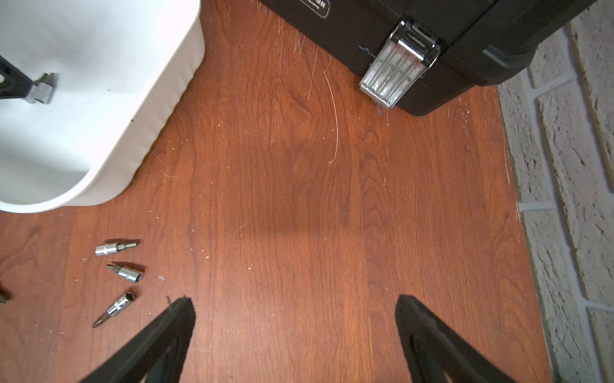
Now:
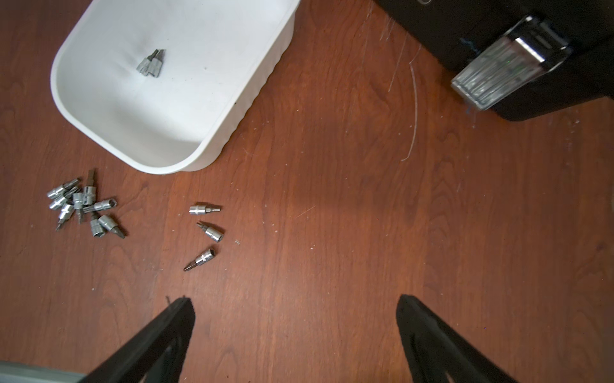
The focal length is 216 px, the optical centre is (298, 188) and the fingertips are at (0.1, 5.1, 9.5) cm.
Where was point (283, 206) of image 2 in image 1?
[213, 227]
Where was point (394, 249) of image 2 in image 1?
[334, 252]
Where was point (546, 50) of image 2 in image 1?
[422, 49]
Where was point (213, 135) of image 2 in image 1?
[107, 159]
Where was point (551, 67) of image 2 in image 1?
[430, 64]
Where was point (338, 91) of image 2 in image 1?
[259, 103]
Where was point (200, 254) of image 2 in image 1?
[114, 303]
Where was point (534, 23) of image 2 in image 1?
[407, 26]
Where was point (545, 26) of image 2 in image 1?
[415, 28]
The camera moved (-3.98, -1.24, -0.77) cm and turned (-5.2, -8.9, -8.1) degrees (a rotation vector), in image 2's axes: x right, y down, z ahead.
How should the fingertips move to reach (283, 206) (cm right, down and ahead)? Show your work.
In image 1: (213, 227)
Lens distortion: small
Corrected for the turn = (213, 227) rotated by (5.2, 8.9, 8.1) degrees = (247, 196)
Shift in x = 247 − 283 = -36 px
Pixels from centre = 247 − 298 = -51 px
Depth = (focal length × move right − pixels from centre × move ahead) / shift = (216 × (-3.98) − (-51) × (-0.77)) / (-36) = (-859.68 − 39.27) / (-36) = -898.95 / (-36) = 25.0 cm
Right of the camera ≈ -1.7 cm
Down from the camera ≈ 1.9 cm
Offset = (right, down, depth) − fingertips = (-1.7, 1.9, 25.0) − (0.1, 5.1, 9.5) = (-1.8, -3.2, 15.5) cm
Is that point where the fingertips would close? no
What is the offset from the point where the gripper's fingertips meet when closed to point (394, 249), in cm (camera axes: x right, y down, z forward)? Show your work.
In image 1: (334, 252)
Lens distortion: small
Corrected for the turn = (334, 252) rotated by (5.2, 8.9, 8.1) degrees = (360, 240)
Shift in x = 360 − 394 = -34 px
Pixels from centre = 360 − 298 = 62 px
Depth = (focal length × move right − pixels from centre × move ahead) / shift = (216 × (-3.98) − 62 × (-0.77)) / (-34) = (-859.68 − (-47.74)) / (-34) = -811.94 / (-34) = 23.9 cm
Right of the camera ≈ 10.7 cm
Down from the camera ≈ 6.3 cm
Offset = (right, down, depth) − fingertips = (10.7, 6.3, 23.9) − (0.1, 5.1, 9.5) = (10.6, 1.2, 14.4) cm
Is that point where the fingertips would close? no
